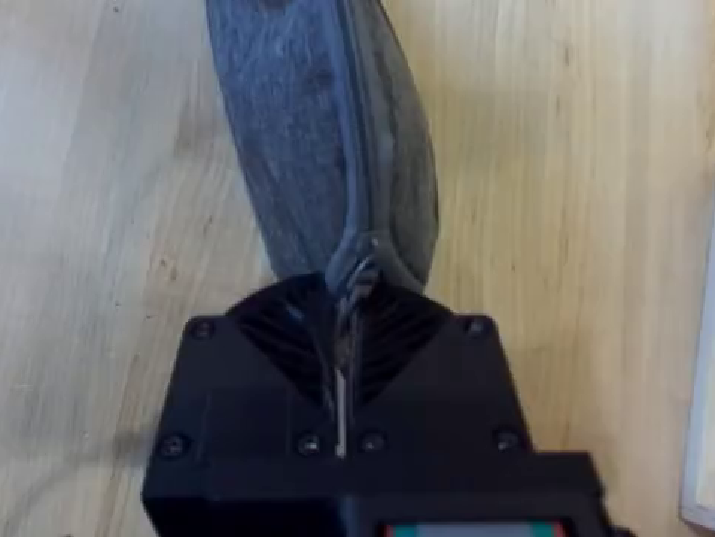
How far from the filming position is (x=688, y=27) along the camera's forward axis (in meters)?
0.312

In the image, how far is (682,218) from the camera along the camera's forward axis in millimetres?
290

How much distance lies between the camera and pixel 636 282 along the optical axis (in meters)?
0.279

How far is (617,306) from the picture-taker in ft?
0.903

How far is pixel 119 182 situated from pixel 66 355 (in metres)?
0.080

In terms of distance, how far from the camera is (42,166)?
0.241 meters

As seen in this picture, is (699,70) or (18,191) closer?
(18,191)

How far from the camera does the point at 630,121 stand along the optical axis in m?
0.295

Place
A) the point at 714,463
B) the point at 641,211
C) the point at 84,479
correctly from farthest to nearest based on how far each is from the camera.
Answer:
1. the point at 641,211
2. the point at 714,463
3. the point at 84,479

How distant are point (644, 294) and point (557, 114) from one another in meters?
0.102

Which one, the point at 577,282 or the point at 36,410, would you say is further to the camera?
the point at 577,282

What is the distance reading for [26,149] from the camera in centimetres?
24.1

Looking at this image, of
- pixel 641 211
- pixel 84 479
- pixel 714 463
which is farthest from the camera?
pixel 641 211

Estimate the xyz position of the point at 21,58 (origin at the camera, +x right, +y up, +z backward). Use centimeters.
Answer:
(-15.8, 9.8, -24.8)

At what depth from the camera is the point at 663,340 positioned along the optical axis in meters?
0.276

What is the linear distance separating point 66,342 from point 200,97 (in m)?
0.128

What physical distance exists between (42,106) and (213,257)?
10.6 centimetres

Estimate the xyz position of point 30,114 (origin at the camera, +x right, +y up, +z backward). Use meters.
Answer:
(-0.151, 0.071, -0.244)

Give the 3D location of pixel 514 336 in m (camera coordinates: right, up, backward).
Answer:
(0.075, -0.032, -0.264)

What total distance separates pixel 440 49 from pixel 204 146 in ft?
0.432

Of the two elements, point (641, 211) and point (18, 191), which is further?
point (641, 211)

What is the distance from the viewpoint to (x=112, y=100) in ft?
0.825

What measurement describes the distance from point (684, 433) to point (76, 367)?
28.3cm
